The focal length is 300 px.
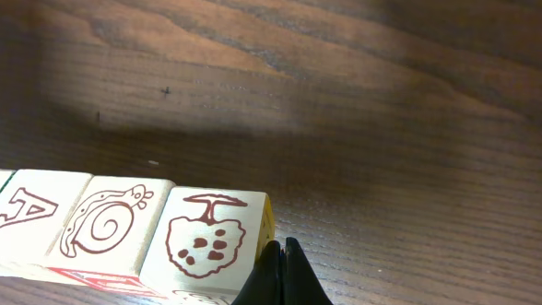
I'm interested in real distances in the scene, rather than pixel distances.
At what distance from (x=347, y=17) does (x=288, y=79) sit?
3.9 cm

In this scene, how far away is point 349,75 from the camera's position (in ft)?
0.447

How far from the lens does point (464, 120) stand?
130mm

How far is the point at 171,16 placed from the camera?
14.7cm

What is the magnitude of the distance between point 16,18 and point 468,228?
0.801 feet

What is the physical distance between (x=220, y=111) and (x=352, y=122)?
0.061 m

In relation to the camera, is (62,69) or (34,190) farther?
(62,69)

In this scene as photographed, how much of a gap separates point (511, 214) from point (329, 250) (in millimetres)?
79

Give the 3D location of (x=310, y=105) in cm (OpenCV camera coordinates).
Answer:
(1.8, -2.2, 13.8)

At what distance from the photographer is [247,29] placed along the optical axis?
0.143 meters

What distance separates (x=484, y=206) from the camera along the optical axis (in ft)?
0.418

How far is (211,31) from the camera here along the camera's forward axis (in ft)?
0.475

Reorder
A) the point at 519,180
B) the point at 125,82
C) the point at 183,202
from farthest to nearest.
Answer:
the point at 125,82, the point at 519,180, the point at 183,202

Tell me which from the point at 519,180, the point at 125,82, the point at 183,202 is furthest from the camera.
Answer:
the point at 125,82

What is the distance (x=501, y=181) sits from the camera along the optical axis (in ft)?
0.417

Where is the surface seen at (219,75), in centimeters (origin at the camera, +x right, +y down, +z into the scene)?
(-2.4, -3.7, 14.3)

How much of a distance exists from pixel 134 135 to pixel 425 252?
146 millimetres

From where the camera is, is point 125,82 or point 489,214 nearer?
point 489,214

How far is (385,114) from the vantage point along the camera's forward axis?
0.134 metres

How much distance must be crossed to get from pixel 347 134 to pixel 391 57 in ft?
0.131

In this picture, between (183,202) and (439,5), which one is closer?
(183,202)

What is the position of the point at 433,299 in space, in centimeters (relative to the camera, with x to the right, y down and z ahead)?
(7.1, 6.5, 12.9)

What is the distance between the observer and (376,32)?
0.445 feet
